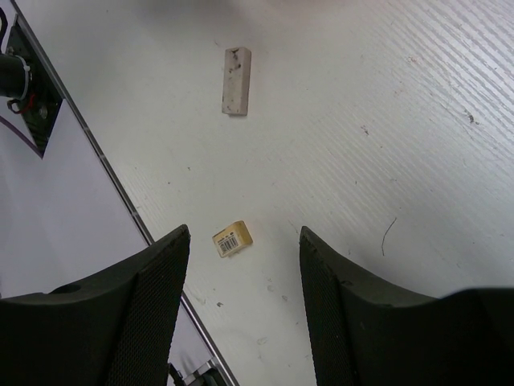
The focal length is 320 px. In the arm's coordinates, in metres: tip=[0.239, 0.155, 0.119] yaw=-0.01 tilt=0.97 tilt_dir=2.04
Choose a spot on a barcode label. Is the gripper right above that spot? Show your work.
Barcode label: pixel (227, 244)
Where the gripper would land: (328, 211)
Gap right in the image ≈ -0.090 m
Gap up in the image ≈ -0.035 m
Image right, in the arm's axes = (cos(yaw), sin(yaw)) = (cos(-0.01), sin(-0.01)) = (1.000, -0.010)
Image up, in the arm's axes = (-sin(yaw), cos(yaw)) = (0.010, 1.000)
Move = gap right × image right + gap up × image up = -0.090 × (1.000, -0.010) + (-0.035) × (0.010, 1.000) = (-0.090, -0.034) m
Goal = tip + move = (0.239, 0.155) + (-0.090, -0.034) = (0.149, 0.121) m
Length of the move = √((-0.090)² + (-0.034)²) = 0.096 m
Lined up (within 0.02 m)? 0.096 ≥ 0.02, so no
